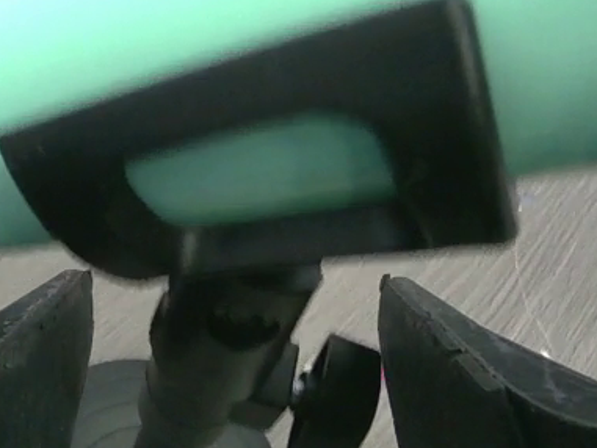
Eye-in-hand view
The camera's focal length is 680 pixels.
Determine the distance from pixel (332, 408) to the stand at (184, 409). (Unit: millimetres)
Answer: Around 27 mm, point to point.
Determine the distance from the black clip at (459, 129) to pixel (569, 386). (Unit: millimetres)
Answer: Around 50 mm, point to point.
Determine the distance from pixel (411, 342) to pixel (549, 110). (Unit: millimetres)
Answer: Around 75 mm, point to point.
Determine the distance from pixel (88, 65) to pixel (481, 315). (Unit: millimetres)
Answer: Around 320 mm, point to point.
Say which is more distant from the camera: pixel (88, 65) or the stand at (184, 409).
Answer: I'd go with the stand at (184, 409).
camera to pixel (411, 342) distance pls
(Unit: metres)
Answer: Estimated at 0.123 m.
